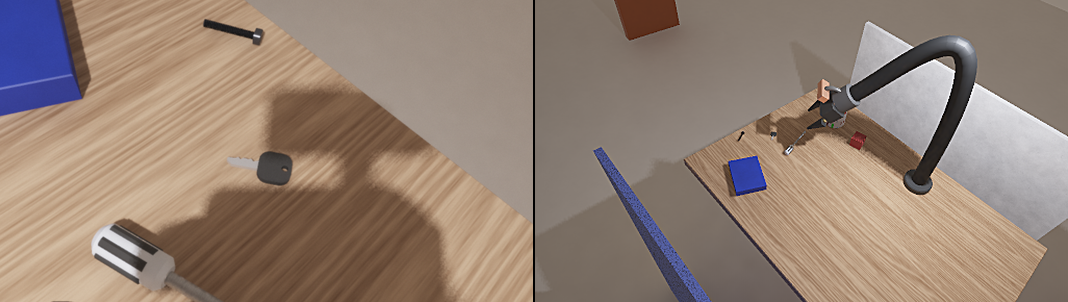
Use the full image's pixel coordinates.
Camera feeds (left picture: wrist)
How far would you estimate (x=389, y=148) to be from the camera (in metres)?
0.278

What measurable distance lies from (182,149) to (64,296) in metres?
0.099

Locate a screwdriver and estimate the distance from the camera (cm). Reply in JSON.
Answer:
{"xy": [158, 271], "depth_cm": 20.3}

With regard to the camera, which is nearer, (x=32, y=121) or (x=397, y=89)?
(x=32, y=121)

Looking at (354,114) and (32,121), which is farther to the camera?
(354,114)

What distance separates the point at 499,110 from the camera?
1429mm

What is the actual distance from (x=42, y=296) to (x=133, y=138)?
97 millimetres

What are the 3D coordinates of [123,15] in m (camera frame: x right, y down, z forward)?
(-0.101, -0.095, 0.314)

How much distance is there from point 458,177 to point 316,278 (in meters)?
0.114

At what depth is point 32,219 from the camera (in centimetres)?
22.9

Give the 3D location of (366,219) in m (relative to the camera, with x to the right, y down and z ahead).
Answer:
(0.057, 0.039, 0.250)

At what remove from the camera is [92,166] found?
249 millimetres

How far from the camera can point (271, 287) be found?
0.732 feet

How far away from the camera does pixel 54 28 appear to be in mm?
270

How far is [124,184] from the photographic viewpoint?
0.245m

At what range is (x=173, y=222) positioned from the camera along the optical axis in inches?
9.30

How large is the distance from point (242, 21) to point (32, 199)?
0.606 ft

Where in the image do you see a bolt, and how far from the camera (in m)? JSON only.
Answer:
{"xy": [235, 31], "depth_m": 0.308}

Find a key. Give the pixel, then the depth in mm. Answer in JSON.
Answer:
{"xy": [266, 167], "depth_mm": 257}
